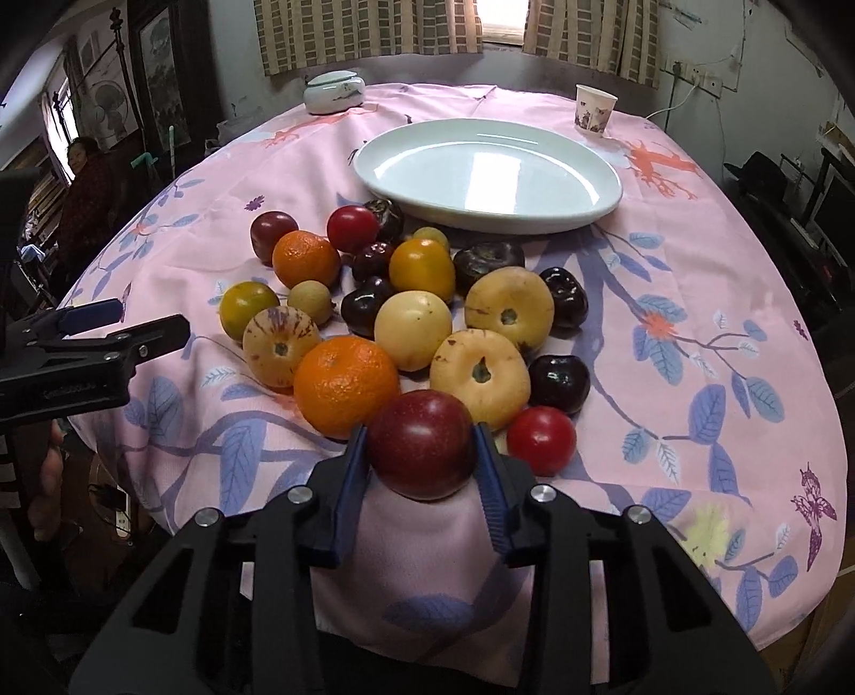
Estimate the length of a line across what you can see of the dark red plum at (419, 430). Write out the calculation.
Physical span ≈ 3.9 cm
Edge pixels: (415, 390), (427, 501)
Span in the image = √((427 - 415)² + (501 - 390)²) = 112 px
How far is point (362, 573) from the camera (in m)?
0.090
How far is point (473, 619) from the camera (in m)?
0.079
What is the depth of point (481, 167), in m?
0.302
